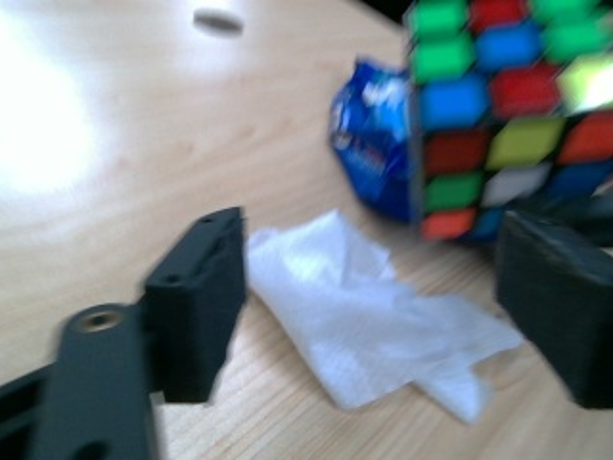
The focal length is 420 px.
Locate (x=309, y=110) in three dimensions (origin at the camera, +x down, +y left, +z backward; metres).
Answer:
(-0.098, -0.003, -0.340)

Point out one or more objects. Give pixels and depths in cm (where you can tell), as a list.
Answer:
- crumpled white tissue (376, 317): 20.8 cm
- cube (520, 106)
- blue pack (370, 135): 26.7 cm

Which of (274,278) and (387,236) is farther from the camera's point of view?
(387,236)

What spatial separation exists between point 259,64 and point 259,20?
103 mm

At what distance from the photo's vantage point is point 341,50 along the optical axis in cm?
44.6

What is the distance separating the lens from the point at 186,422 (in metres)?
0.157

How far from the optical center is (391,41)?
505mm

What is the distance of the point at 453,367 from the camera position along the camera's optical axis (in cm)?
19.9

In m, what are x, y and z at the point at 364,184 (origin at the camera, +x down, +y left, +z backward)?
(-0.029, -0.038, -0.264)

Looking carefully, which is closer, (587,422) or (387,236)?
(587,422)

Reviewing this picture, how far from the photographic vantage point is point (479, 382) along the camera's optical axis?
0.198 meters

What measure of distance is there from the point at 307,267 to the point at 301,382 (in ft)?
0.198

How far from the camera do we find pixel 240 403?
0.166 metres

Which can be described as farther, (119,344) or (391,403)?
(391,403)

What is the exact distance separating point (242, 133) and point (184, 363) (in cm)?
24.0

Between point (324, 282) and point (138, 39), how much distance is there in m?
0.274

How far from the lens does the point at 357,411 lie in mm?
175

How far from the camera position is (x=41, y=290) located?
180 millimetres
